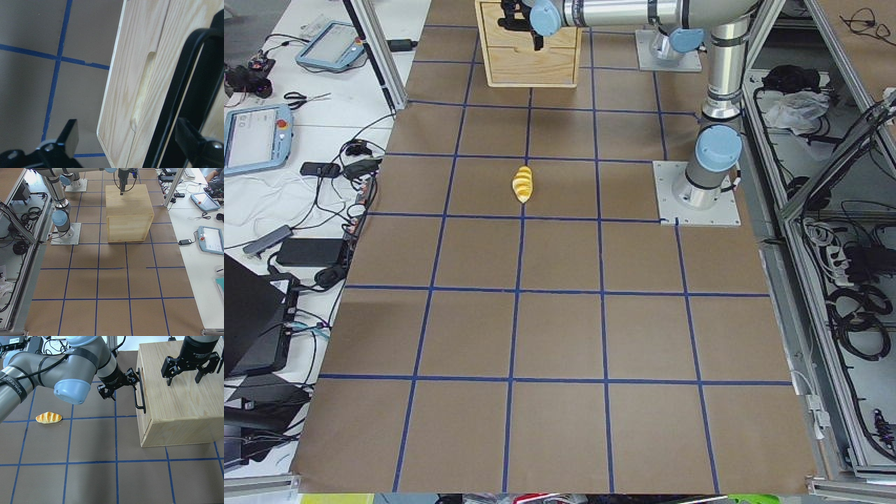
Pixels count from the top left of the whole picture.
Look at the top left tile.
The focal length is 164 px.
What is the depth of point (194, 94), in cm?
13.7
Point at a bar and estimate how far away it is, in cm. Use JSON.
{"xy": [177, 90], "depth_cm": 12.6}
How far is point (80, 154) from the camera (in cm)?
42.0
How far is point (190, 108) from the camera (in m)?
0.138
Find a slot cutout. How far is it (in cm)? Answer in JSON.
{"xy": [142, 95], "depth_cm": 24.4}
